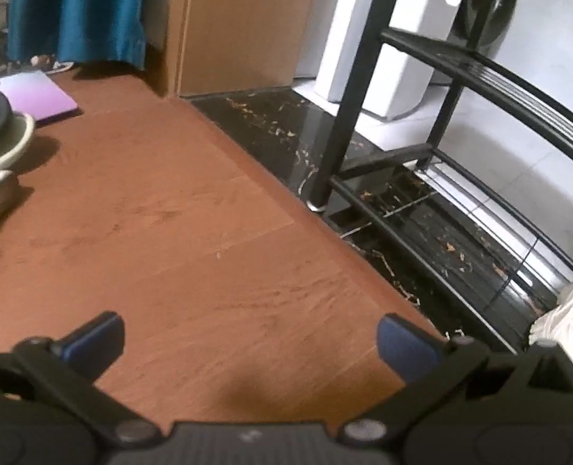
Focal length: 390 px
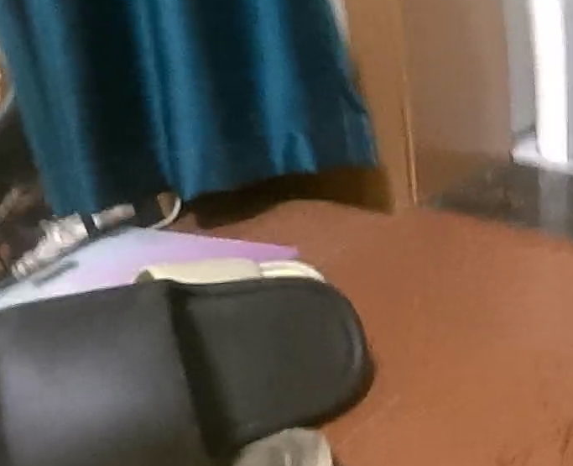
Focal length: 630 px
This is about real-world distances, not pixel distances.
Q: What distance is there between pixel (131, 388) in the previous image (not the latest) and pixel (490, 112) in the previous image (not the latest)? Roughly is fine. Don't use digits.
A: fifty-eight inches
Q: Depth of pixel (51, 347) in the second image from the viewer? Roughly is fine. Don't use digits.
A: eleven inches
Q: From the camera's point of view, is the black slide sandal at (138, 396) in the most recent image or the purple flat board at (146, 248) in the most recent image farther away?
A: the purple flat board
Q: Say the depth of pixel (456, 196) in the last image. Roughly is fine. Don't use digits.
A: thirty inches
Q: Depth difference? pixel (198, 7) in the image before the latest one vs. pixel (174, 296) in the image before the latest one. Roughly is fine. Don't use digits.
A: nine inches
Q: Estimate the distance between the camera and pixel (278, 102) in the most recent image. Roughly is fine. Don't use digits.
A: twenty-eight inches
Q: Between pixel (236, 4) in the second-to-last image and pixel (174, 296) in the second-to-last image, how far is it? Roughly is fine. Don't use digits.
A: twenty-two inches
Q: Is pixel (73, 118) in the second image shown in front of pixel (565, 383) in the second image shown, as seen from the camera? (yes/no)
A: no
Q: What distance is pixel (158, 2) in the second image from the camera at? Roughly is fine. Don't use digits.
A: twenty-six inches
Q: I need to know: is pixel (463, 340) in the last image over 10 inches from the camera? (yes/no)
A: yes
